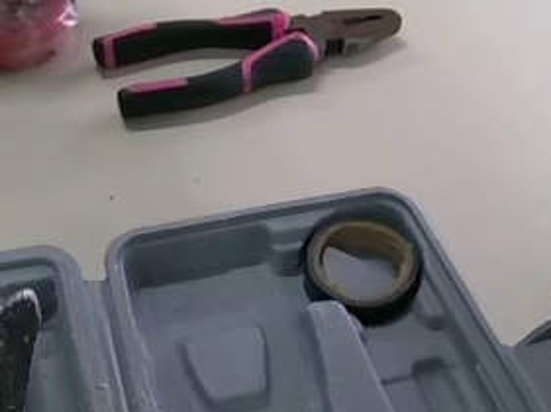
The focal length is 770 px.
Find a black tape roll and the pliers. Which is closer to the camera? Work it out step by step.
Black tape roll: pixel (359, 238), depth ≈ 29.3 cm
Pliers: pixel (289, 44), depth ≈ 36.2 cm
Compare the depths: 29.3 < 36.2
Closer: black tape roll
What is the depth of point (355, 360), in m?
0.255
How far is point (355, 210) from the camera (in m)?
0.296
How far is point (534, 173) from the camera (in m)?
0.335
